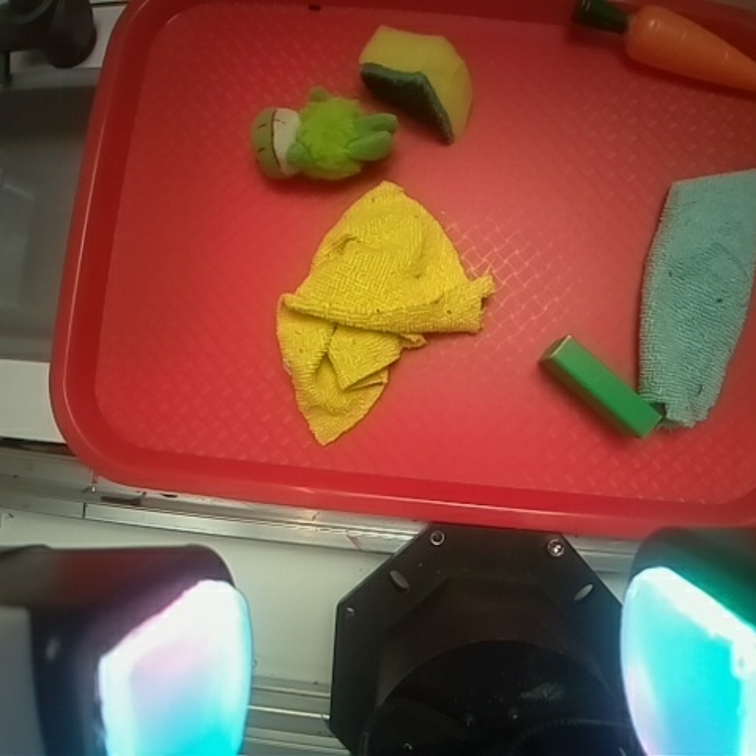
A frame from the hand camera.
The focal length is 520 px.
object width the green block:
0.8 inches
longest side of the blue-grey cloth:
5.5 inches
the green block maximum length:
2.5 inches
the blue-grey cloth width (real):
2.2 inches
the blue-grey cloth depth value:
10.5 inches
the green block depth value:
9.9 inches
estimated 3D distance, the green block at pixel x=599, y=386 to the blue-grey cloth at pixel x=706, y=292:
3.2 inches
